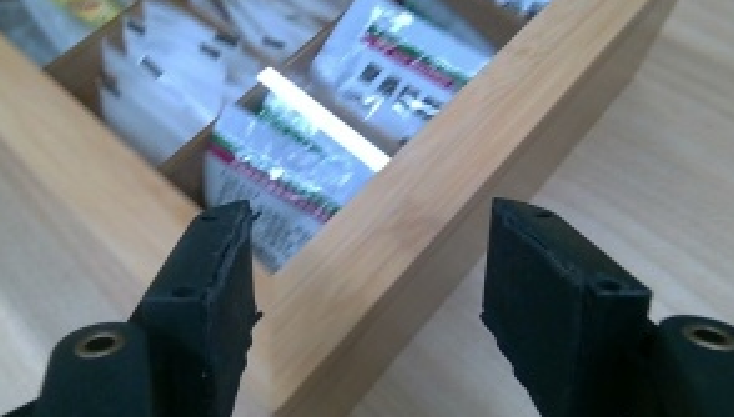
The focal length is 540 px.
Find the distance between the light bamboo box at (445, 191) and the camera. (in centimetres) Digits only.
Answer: 14.3
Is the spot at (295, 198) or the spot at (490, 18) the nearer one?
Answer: spot at (295, 198)
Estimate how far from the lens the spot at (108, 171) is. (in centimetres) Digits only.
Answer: 14.8
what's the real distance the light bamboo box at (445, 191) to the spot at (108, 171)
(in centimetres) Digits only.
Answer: 9.4
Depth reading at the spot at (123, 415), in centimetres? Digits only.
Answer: 5.3
